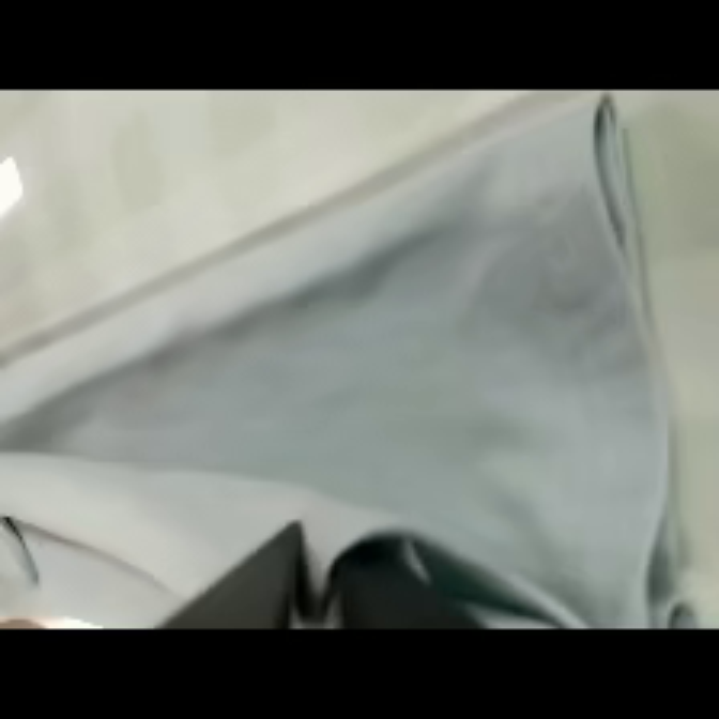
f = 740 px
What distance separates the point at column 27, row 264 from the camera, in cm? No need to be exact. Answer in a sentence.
The point at column 27, row 264 is at a depth of 45 centimetres.

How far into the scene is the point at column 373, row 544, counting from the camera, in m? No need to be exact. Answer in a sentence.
The point at column 373, row 544 appears at a camera distance of 0.18 metres.

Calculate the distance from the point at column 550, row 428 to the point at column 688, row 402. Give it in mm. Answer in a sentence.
The 3D distance between the point at column 550, row 428 and the point at column 688, row 402 comes to 36 millimetres.

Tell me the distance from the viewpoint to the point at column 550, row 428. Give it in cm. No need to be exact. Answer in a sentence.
The camera sees the point at column 550, row 428 at a depth of 20 centimetres.

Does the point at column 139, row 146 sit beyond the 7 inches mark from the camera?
Yes

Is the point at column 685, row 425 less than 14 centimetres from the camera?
No

